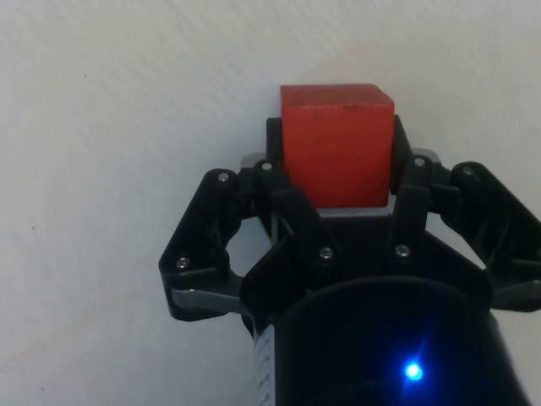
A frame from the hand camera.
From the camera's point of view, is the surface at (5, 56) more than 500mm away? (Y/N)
N.
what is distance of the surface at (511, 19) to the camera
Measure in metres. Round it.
0.27m.
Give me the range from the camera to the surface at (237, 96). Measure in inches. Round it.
11in.
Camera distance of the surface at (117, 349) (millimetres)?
347mm.
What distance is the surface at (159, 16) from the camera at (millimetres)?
267mm.
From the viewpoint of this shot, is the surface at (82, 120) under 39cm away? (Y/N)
Y.
